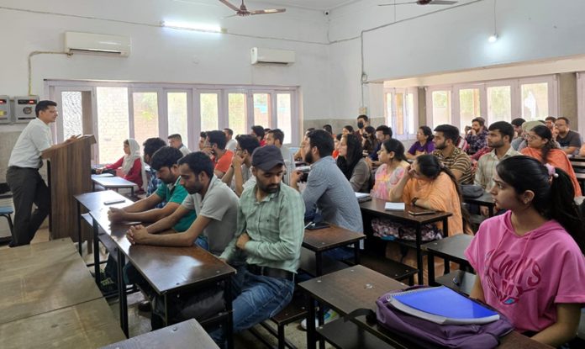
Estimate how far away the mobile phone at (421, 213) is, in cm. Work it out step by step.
Edges: (408, 213), (435, 213)
Physical span parallel to the image plane ≈ 18.7 cm
Apparent span = 435 - 408 = 27 px
Focal length ≈ 430 px
Distance = focal length · physical span / apparent span = 430 · 18.7 / 27 = 297.8 cm
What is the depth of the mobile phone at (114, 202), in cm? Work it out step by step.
Edges: (103, 203), (125, 200)
Physical span parallel to the image plane ≈ 18.4 cm
Apparent span = √((125 - 103)² + (203 - 200)²) = 22 px
Distance = focal length · physical span / apparent span = 430 · 18.4 / 22 = 359.6 cm
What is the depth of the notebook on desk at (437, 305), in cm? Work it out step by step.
Edges: (397, 292), (492, 321)
Physical span parallel to the image plane ≈ 29.4 cm
Apparent span = √((492 - 397)² + (321 - 292)²) = 99 px
Distance = focal length · physical span / apparent span = 430 · 29.4 / 99 = 127.7 cm
